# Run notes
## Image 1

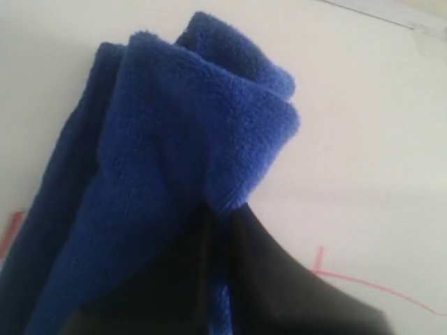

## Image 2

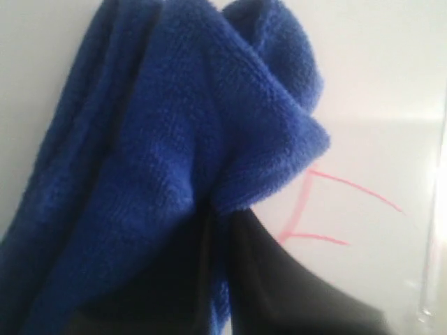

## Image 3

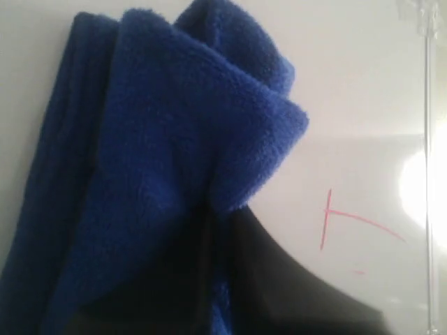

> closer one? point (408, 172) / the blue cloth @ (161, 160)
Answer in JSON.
{"result": "blue cloth @ (161, 160)"}
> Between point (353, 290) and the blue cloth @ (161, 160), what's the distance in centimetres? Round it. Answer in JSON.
{"result_cm": 18}
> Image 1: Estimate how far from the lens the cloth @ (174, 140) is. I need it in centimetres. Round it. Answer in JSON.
{"result_cm": 11}
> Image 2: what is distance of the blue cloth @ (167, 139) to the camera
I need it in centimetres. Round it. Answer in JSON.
{"result_cm": 10}
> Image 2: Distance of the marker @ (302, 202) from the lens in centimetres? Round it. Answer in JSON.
{"result_cm": 17}
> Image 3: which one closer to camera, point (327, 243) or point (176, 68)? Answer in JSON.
{"result": "point (176, 68)"}
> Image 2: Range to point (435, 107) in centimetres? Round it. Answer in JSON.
{"result_cm": 23}
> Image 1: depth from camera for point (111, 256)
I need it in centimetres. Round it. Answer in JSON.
{"result_cm": 10}
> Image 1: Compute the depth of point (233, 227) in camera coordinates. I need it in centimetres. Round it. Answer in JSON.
{"result_cm": 10}
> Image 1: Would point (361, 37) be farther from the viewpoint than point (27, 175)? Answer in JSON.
{"result": true}
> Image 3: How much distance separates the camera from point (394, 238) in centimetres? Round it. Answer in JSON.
{"result_cm": 26}
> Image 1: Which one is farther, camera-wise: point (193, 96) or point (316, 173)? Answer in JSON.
{"result": "point (316, 173)"}
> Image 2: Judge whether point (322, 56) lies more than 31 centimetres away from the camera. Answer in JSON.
{"result": false}
